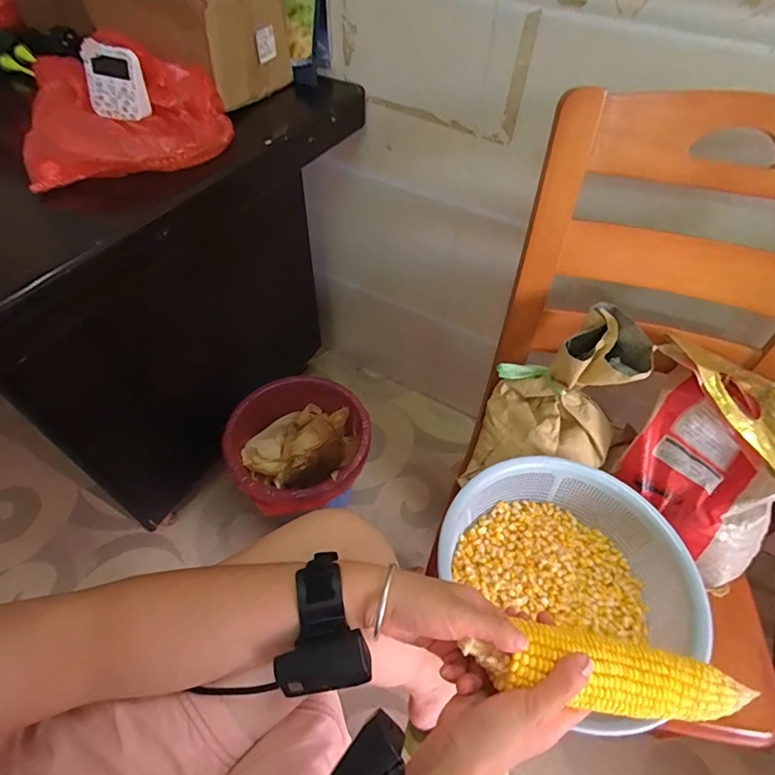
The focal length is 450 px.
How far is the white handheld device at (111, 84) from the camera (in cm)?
58.6
